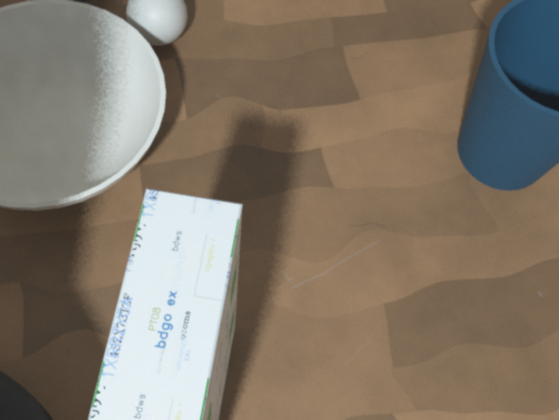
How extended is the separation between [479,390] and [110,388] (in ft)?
0.795

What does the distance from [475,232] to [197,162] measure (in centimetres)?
17.7

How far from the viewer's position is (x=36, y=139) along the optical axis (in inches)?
18.23

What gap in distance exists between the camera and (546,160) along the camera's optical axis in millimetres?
430

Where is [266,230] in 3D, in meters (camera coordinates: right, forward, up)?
(-0.008, 0.452, -0.012)

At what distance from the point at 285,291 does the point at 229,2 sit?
21.7cm

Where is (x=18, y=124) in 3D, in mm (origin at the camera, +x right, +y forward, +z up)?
(-164, 467, 53)

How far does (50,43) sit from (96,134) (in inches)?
2.69

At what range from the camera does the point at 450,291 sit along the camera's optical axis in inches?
17.45

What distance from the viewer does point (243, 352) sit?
418 millimetres

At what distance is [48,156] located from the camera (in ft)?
1.504

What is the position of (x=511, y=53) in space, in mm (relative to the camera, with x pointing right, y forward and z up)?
(138, 448, 93)

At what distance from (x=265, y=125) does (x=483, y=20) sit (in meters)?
0.181

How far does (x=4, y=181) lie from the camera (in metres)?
0.443

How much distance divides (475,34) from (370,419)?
0.918 ft

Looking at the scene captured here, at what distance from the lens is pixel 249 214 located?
456mm

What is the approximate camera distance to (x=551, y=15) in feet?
1.396

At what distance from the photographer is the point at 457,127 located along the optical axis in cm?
49.4
